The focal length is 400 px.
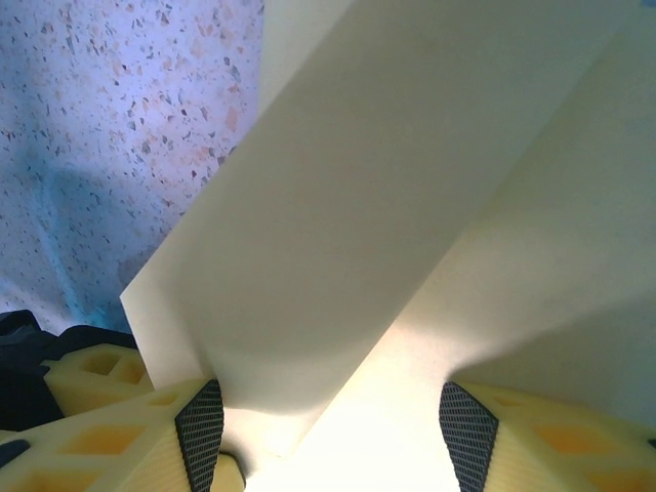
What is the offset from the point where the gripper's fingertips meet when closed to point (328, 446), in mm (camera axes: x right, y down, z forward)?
(-2, 26, 30)

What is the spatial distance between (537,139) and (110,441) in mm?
88

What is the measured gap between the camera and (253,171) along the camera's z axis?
79 mm

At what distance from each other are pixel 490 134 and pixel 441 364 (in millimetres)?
51

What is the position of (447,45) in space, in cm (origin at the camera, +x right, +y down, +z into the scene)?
(1.8, -3.1, 6.0)

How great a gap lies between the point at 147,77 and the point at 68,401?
0.095 m

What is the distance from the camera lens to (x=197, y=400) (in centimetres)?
7.9

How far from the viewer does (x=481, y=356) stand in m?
0.084

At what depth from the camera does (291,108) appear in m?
0.073

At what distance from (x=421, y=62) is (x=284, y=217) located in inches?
1.46

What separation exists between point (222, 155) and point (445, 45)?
0.059 metres

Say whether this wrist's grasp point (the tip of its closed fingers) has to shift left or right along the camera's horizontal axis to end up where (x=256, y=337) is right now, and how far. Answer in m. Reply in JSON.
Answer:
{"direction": "left", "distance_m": 0.018}

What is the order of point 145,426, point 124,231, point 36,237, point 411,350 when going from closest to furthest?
point 145,426
point 411,350
point 124,231
point 36,237

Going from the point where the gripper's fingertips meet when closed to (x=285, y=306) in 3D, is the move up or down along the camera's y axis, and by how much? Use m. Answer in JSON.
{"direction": "up", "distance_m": 0.022}

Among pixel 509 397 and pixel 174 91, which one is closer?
pixel 509 397

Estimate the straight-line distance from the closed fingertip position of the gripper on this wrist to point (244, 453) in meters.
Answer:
0.042

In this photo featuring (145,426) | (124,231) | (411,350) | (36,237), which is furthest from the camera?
(36,237)

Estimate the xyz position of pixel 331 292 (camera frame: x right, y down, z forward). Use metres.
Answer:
(0.000, 0.009, 0.083)

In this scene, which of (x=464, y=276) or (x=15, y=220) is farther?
(x=15, y=220)

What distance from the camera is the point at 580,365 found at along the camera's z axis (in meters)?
0.074

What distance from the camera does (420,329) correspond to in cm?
8.9

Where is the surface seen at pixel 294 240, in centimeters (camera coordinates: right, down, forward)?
(-0.7, -0.2, 8.1)

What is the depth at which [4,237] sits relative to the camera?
190mm

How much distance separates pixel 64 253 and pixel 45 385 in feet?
0.219

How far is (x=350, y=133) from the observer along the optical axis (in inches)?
2.78

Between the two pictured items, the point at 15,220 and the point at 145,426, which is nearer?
the point at 145,426

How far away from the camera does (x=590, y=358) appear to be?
72 millimetres
